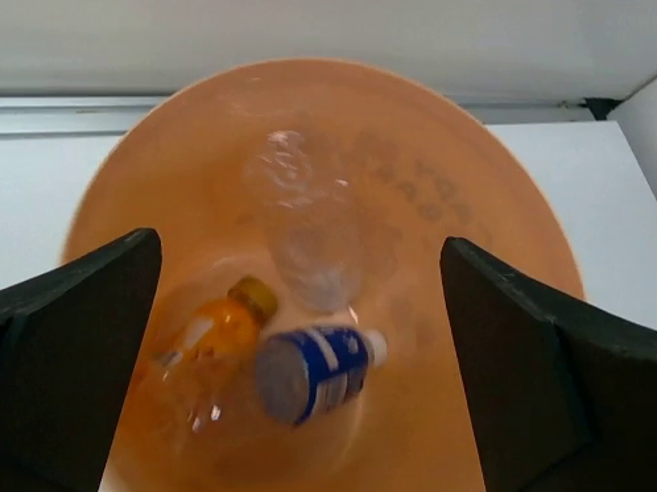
From the camera's view, to reach the bin @ x=491, y=210, which way must the blue-labelled bottle @ x=313, y=369 travel horizontally?
=> Right
Camera directions only: what left/right, up/down and forward/back move takes the orange-yellow bottle @ x=207, y=348 to the bin @ x=491, y=210?
=> Right: 7.0 inches; up: 4.0 inches; back: 3.1 inches
To get the bin @ x=491, y=210 onto the blue-labelled bottle @ x=313, y=369, is the required image direction down or up?
=> Down
